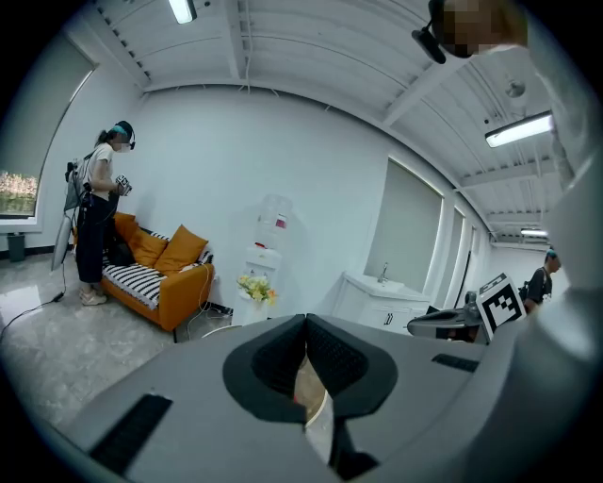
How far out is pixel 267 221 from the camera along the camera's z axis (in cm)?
113.2

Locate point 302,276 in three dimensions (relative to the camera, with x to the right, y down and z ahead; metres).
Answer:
(-0.016, 0.360, 1.465)

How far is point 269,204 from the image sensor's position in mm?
1142

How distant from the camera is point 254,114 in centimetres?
126.9

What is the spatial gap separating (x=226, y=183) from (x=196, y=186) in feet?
1.14

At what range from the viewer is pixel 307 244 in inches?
57.15

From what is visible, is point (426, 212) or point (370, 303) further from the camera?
point (426, 212)

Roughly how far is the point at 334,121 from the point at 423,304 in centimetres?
237.2

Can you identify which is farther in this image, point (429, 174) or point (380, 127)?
point (429, 174)

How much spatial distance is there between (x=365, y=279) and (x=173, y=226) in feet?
6.92

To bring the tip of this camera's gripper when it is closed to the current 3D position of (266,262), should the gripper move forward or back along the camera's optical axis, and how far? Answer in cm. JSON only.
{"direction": "forward", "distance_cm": 99.0}

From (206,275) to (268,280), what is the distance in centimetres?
60.9

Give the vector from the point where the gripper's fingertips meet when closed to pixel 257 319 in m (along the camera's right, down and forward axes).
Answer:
(-0.243, 0.333, 0.537)

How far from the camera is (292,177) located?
138.6 cm

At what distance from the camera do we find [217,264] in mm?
1315

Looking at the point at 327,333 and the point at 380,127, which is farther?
the point at 380,127

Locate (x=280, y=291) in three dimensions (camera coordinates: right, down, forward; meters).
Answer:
(-0.253, 0.519, 1.436)

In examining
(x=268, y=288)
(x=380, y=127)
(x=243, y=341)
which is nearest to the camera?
(x=243, y=341)

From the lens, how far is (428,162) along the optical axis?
1702 mm

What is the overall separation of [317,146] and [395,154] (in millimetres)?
1125

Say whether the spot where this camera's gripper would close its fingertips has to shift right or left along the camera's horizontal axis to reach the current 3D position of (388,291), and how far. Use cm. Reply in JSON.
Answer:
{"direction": "right", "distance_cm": 74.4}

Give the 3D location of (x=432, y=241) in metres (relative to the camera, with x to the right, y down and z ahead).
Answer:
(2.128, -0.024, 1.891)

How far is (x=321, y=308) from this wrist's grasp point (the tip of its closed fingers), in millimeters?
1587

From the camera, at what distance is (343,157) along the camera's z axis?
57.33 inches

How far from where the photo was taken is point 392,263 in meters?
1.71

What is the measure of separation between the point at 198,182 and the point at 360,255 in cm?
194.2

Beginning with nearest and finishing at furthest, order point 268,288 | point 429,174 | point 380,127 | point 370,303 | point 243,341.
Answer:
point 243,341 < point 268,288 < point 370,303 < point 380,127 < point 429,174
